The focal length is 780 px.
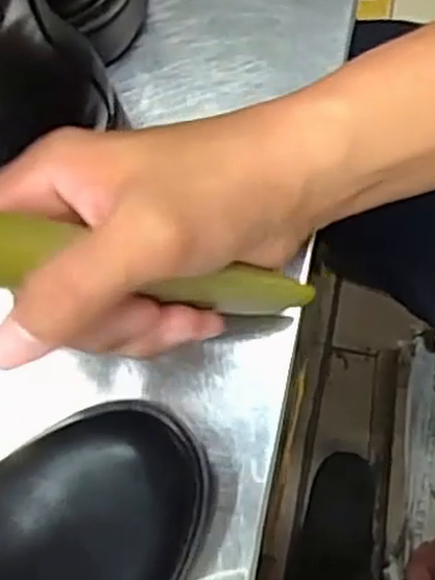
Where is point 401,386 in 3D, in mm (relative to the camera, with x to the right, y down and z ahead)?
(252, 132, 1069)

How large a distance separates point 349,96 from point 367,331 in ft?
2.752

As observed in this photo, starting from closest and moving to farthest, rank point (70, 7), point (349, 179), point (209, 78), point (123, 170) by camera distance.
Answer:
1. point (123, 170)
2. point (349, 179)
3. point (70, 7)
4. point (209, 78)

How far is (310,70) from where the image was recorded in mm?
370

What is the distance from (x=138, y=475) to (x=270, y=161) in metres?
0.128

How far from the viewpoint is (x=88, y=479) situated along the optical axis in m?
0.296

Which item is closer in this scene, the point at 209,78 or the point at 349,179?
the point at 349,179

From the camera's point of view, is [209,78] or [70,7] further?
[209,78]

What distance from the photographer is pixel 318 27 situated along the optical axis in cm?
37.2

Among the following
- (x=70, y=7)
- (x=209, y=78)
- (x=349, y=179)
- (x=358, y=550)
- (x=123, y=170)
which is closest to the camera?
(x=123, y=170)

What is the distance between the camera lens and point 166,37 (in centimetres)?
37.5

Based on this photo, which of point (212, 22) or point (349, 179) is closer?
point (349, 179)

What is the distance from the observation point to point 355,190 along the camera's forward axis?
289mm

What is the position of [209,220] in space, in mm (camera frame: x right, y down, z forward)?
(-3, -22, 250)

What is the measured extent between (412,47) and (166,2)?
145 millimetres

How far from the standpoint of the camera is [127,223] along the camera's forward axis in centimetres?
24.1

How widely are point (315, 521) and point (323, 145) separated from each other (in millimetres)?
848

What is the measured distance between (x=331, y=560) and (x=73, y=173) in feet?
2.866

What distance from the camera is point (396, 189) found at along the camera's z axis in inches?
11.86

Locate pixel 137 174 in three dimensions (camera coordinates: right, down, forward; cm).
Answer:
(-2.6, -3.7, 25.2)

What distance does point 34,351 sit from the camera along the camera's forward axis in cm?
25.2

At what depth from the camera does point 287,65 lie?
370mm

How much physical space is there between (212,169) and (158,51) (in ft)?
0.465
